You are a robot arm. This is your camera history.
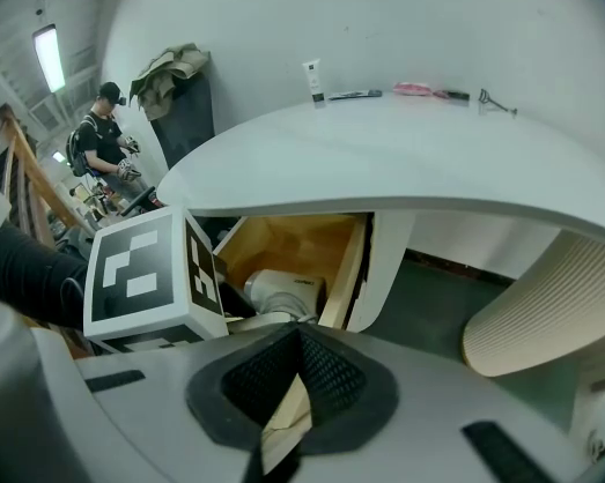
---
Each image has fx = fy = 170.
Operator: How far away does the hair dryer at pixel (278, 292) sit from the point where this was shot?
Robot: 22.8 centimeters
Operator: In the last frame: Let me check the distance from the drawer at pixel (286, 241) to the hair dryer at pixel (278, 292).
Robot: 15.9 centimeters
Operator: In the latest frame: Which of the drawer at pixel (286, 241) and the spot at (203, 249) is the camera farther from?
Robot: the drawer at pixel (286, 241)
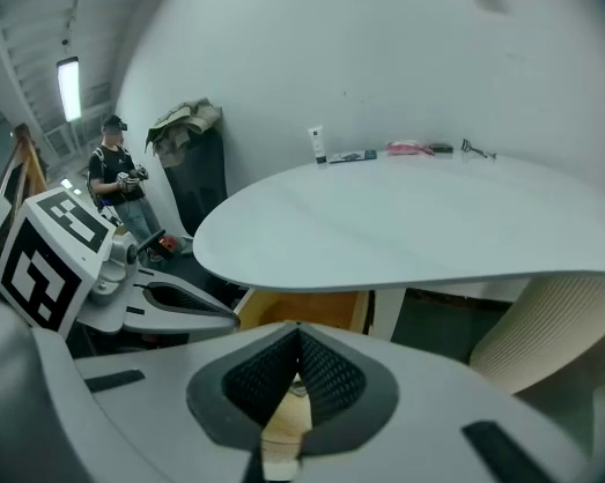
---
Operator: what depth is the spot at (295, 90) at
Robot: 52.9 centimeters
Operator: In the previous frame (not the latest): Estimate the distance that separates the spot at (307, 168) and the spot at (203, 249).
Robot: 9.4 centimeters
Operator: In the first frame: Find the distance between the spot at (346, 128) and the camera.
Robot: 17.1 centimeters
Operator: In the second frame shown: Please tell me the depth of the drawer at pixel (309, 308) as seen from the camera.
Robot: 38.1 centimeters
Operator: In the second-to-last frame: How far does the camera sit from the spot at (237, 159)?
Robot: 17.6 centimeters
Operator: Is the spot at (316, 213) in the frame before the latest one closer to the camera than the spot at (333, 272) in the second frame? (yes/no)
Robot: yes
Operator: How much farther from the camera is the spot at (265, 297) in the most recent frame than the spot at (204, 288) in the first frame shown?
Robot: 26.8 centimeters
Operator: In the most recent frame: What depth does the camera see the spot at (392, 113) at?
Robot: 44.3 centimeters
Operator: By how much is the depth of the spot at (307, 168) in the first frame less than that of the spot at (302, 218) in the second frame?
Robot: 13.5 centimeters
